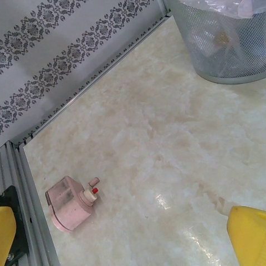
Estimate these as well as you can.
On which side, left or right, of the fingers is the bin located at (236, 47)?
That's right.
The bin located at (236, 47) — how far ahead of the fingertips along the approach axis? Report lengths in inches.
12.5 in ahead.
